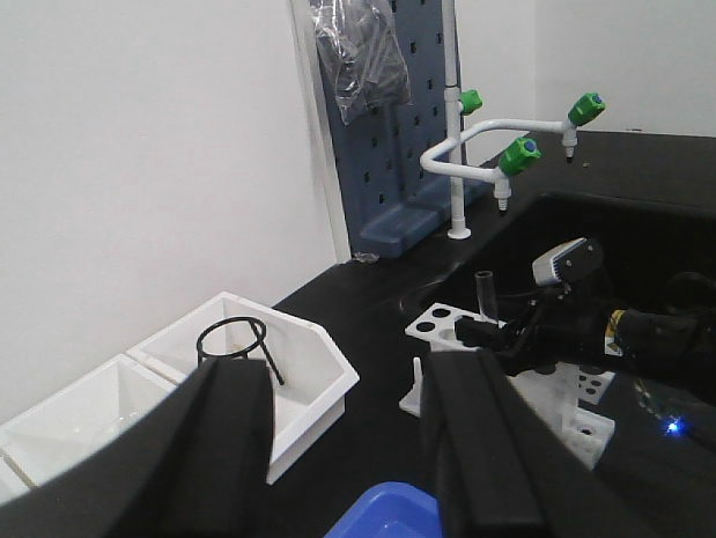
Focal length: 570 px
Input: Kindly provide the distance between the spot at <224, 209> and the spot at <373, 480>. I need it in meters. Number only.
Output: 0.440
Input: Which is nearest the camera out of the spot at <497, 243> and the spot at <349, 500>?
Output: spot at <349, 500>
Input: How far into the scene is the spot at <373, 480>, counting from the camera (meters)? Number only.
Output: 0.616
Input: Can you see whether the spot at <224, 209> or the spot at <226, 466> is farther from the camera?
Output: spot at <224, 209>
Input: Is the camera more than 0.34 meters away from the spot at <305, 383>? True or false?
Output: true
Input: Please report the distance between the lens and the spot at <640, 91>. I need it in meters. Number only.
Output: 1.431
